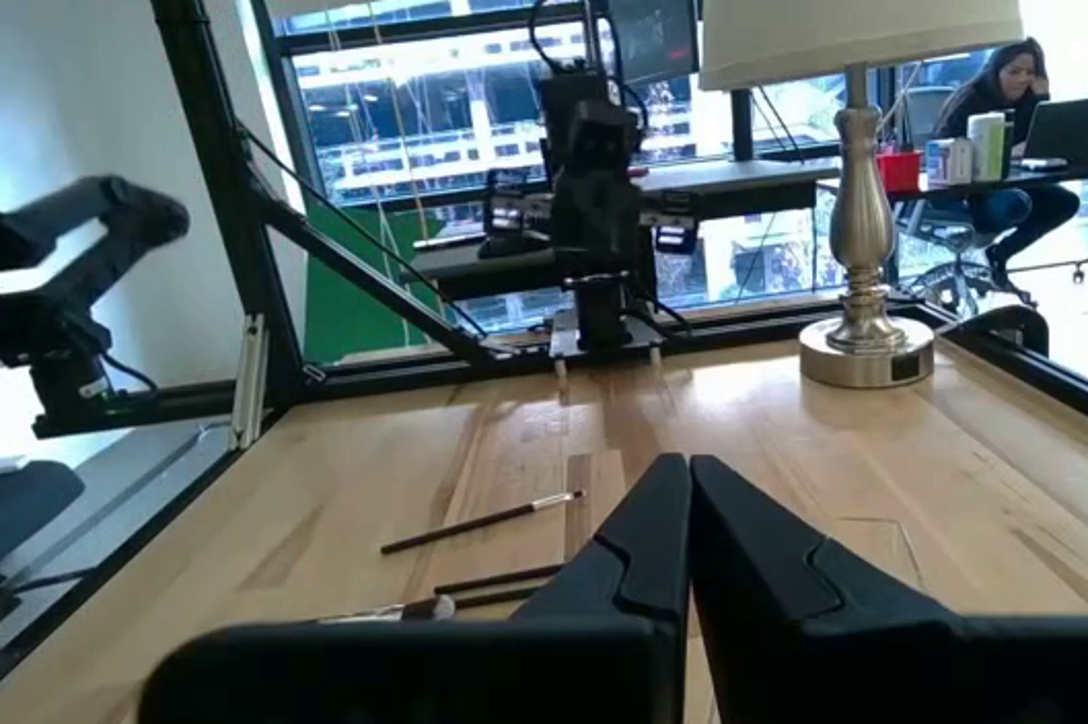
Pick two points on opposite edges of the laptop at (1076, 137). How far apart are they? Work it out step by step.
True span ≈ 23.3 cm
Opposite edges: (1076, 101), (1076, 163)
Span in pixels = 163 - 101 = 62 px
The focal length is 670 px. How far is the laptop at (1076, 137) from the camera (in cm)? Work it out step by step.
Depth = focal length * true span / span in pixels = 670 * 23.3 / 62 = 251.8 cm
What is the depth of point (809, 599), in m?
0.062
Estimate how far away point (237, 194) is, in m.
0.673
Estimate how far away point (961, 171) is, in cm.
252.4
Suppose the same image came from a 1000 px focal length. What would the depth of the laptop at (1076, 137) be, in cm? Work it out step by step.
Depth = focal length * true span / span in pixels = 1000 * 23.3 / 62 = 375.8 cm
